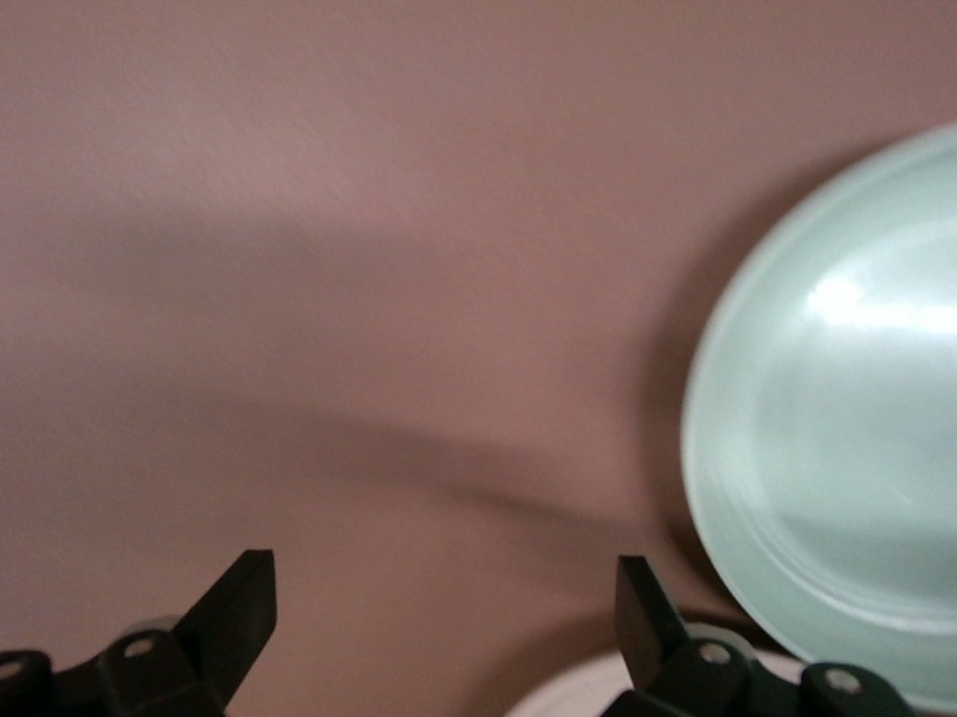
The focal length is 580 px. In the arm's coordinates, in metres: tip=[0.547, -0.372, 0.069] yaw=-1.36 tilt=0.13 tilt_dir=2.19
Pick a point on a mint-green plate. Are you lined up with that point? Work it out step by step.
Mint-green plate: pixel (818, 441)
Spot straight below the gripper: (480, 491)
Error right in the image ~ 0.125 m
Error up in the image ~ 0.025 m
Image right, in the arm's axes = (cos(yaw), sin(yaw)) = (cos(-1.36), sin(-1.36)) = (0.209, -0.978)
Image up, in the arm's axes = (-sin(yaw), cos(yaw)) = (0.978, 0.209)
Move = error right * image right + error up * image up = 0.125 * (0.209, -0.978) + 0.025 * (0.978, 0.209) = (0.051, -0.117) m
New position = tip + move = (0.547, -0.372) + (0.051, -0.117) = (0.598, -0.489) m
Distance to move = sqrt(0.051**2 + (-0.117)**2) = 0.128 m
Lined up (within 0.02 m)? 0.128 >= 0.02, so no
